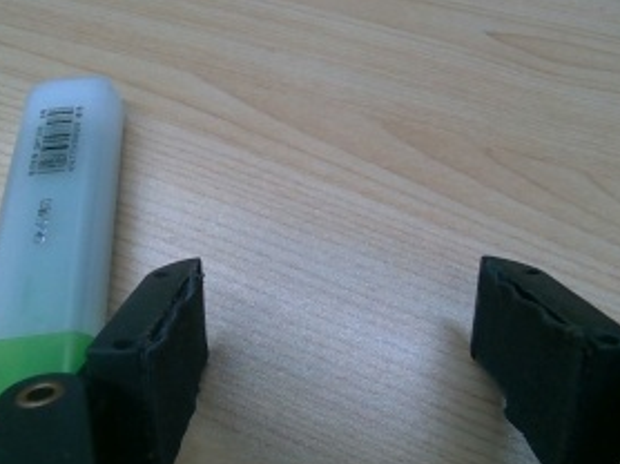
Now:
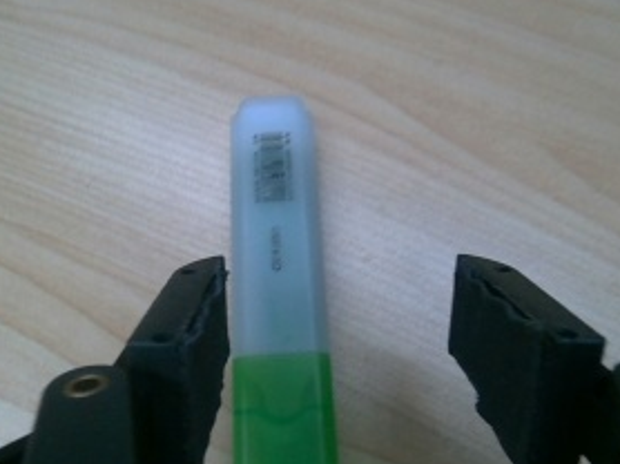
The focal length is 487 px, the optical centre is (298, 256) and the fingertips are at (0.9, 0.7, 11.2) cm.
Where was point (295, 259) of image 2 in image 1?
[64, 232]
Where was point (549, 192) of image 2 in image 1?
[381, 163]
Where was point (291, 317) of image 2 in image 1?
[46, 295]
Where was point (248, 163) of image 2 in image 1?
[30, 137]
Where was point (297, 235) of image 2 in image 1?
[71, 206]
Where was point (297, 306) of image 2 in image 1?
[56, 282]
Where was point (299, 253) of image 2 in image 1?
[70, 225]
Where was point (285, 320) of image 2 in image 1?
[39, 298]
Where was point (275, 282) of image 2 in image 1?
[35, 257]
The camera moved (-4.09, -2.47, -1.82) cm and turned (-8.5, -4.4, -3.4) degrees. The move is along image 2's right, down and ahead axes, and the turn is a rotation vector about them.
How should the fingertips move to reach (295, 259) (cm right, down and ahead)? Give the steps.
Match in image 1: (64, 232)
Lens distortion: small
Without the rotation = (64, 232) rotated by (8.5, 4.4, 3.4) degrees = (108, 148)
Shift in x = 108 - 295 = -187 px
Pixels from centre = 108 - 298 = -190 px
Depth = (focal length * move right - pixels from centre * move ahead) / shift = (487 * (-4.09) - (-190) * (-1.82)) / (-187) = (-1991.83 - 345.8) / (-187) = -2337.63 / (-187) = 12.5 cm
Right of the camera = (x - centre x) * depth / focal length = (295 - 298) * 12.5 / 487 = -0.1 cm
Down from the camera = (y - centre y) * depth / focal length = (259 - 256) * 12.5 / 487 = 0.1 cm
From the fingertips = (right, down, depth) - fingertips = (-0.1, 0.1, 12.5) - (0.9, 0.7, 11.2) = (-1.0, -0.6, 1.3) cm
Between the fingers? maybe
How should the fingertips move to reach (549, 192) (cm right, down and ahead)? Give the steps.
Match in image 1: (381, 163)
Lens distortion: small
Without the rotation = (381, 163) rotated by (8.5, 4.4, 3.4) degrees = (432, 90)
Shift in x = 432 - 549 = -117 px
Pixels from centre = 432 - 298 = 134 px
Depth = (focal length * move right - pixels from centre * move ahead) / shift = (487 * (-4.09) - 134 * (-1.82)) / (-117) = (-1991.83 - (-243.88)) / (-117) = -1747.95 / (-117) = 14.9 cm
Right of the camera = (x - centre x) * depth / focal length = (549 - 298) * 14.9 / 487 = 7.7 cm
Down from the camera = (y - centre y) * depth / focal length = (192 - 256) * 14.9 / 487 = -2.0 cm
From the fingertips = (right, down, depth) - fingertips = (7.7, -2.0, 14.9) - (0.9, 0.7, 11.2) = (6.8, -2.7, 3.7) cm
Between the fingers? no
